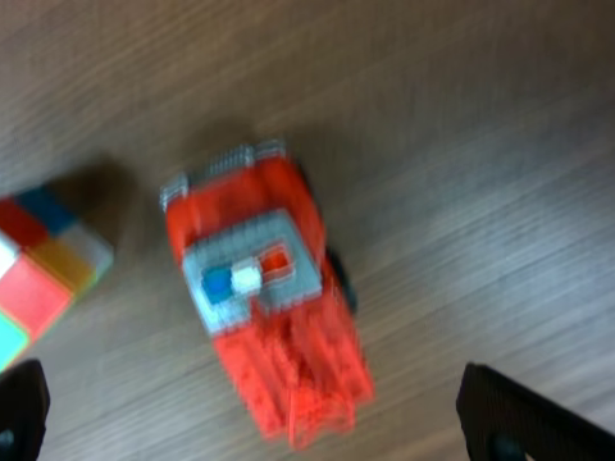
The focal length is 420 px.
**to point at the colour-tiled cube seen at x=17, y=258 how must the gripper move in left right and up down**
left 8.6 cm; up 0.0 cm

**to point at the red toy seen at x=247, y=231 how must the gripper move in left right and up down**
left 0.3 cm; up 0.7 cm

**From the tips of the fingers, how far forward along the approach axis is the red toy seen at x=247, y=231?**
~6.6 cm

